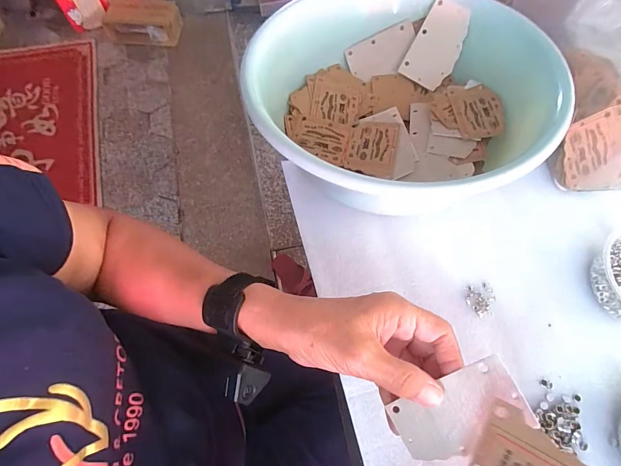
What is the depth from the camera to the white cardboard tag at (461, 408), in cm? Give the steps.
Edge pixels: (401, 439), (518, 389)
Actual size across the view ≈ 8.6 cm
Size in the image = √((518 - 401)² + (439 - 389)²) = 127 px
Focal length ≈ 330 px
Depth = focal length × actual size / size in the image = 330 × 8.6 / 127 = 22.3 cm
